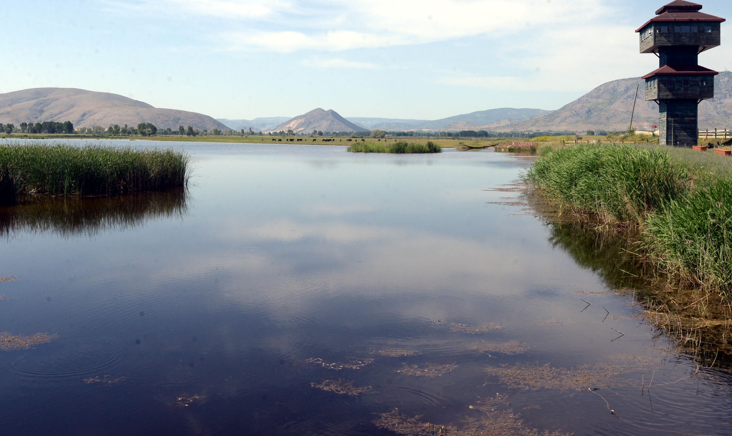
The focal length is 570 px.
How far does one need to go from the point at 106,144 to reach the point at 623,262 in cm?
5945

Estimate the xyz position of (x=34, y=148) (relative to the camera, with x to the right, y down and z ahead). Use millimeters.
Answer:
(-16247, -3410, 27519)

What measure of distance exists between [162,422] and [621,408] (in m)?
5.29

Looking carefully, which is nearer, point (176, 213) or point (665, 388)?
point (665, 388)

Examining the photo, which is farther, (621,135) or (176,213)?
(621,135)

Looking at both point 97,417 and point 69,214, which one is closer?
point 97,417

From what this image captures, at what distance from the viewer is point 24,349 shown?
325 inches

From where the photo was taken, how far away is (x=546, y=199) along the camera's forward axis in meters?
27.7

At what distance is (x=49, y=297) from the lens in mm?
11012

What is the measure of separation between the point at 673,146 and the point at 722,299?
34.0m

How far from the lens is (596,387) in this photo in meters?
7.23

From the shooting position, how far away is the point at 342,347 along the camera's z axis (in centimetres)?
846

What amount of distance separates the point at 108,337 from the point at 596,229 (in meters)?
15.6

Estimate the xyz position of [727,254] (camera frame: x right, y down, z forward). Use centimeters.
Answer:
(644, 65, 1015)

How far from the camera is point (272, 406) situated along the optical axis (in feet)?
21.6

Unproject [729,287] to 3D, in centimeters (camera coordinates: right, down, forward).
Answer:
(665, 127, 1043)

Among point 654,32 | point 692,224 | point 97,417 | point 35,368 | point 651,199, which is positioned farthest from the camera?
point 654,32

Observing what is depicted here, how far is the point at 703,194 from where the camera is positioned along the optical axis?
1194 cm

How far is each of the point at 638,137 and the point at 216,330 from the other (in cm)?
6350

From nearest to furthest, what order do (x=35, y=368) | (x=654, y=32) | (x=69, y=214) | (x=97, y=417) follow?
(x=97, y=417) → (x=35, y=368) → (x=69, y=214) → (x=654, y=32)

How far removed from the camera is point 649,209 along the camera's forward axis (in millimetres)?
17063

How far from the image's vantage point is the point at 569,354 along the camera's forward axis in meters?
8.36

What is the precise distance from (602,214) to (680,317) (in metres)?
9.73
